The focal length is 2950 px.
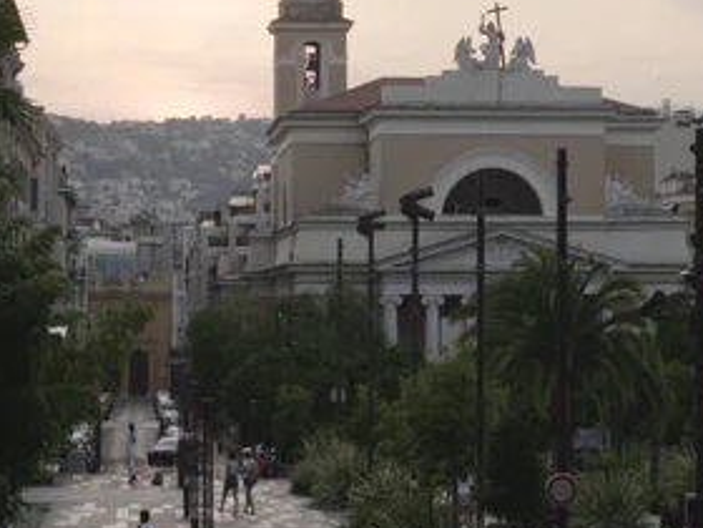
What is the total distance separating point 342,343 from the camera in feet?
262

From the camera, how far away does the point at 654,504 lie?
56.1 m

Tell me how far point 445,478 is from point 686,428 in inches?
751

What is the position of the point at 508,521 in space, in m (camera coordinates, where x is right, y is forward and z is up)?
(2.32, 43.67, -3.81)

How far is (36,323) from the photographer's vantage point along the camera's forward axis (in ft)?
91.0

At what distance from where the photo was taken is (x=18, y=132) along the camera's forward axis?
27.1m

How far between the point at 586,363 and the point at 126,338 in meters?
8.79

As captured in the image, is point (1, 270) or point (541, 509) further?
point (541, 509)

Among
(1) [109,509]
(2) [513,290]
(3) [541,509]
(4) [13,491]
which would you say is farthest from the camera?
(1) [109,509]

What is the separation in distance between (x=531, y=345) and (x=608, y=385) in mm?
3115

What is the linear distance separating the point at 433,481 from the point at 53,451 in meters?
19.6

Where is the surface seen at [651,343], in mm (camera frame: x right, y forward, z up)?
(5978, 58681, -1576)

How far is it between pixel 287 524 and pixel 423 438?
7.59 metres

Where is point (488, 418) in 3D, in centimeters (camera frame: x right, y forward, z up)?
(239, 5140, -269)

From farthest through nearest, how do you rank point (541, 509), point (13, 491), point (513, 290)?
point (513, 290), point (541, 509), point (13, 491)

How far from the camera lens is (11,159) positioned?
29.6 metres

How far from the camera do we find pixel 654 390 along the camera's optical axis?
5629 centimetres

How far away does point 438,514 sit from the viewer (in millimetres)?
46365

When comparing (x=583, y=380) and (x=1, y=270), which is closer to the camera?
(x=1, y=270)

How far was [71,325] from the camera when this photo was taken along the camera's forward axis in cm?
3338

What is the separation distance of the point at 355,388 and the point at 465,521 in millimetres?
31154

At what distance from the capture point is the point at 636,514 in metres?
51.9

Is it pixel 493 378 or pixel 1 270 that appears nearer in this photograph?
pixel 1 270
